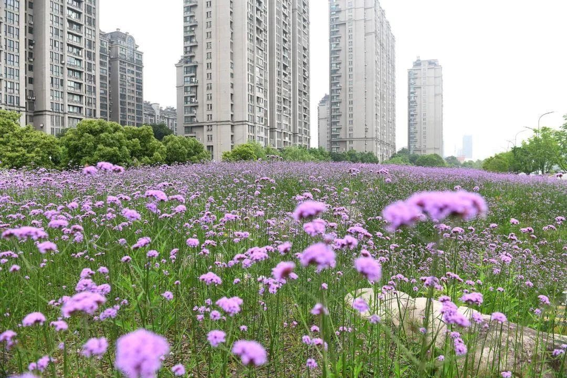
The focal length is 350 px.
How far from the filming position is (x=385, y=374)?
92.4 inches

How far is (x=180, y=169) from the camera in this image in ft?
41.5

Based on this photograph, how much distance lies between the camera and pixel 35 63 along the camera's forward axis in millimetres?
60438

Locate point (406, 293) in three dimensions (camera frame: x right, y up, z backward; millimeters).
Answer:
(1406, -1196, -4051)

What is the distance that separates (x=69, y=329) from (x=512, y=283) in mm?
5316

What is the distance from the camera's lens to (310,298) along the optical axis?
3773 mm

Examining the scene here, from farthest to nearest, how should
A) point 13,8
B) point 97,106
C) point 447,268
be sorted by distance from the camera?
point 97,106 → point 13,8 → point 447,268

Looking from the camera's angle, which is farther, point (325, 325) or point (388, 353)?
point (388, 353)

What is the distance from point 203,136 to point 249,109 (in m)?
10.2

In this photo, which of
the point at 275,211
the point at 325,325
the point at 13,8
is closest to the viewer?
the point at 325,325

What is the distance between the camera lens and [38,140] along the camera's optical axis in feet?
91.7

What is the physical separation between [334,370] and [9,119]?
34726 millimetres

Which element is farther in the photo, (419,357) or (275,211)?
(275,211)

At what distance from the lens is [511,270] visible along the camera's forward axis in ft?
17.1

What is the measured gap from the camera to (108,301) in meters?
3.07

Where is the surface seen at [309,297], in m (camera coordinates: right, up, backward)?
(0.27, -1.13, -3.69)

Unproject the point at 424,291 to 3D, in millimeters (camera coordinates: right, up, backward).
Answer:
(1868, -1348, -4684)

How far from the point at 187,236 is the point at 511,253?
5629mm

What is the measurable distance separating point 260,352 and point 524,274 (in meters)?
5.15

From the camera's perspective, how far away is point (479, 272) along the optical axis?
5.62 metres

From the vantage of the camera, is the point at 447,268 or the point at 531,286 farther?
the point at 447,268

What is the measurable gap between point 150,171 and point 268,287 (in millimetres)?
10602

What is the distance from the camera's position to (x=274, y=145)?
76312 millimetres
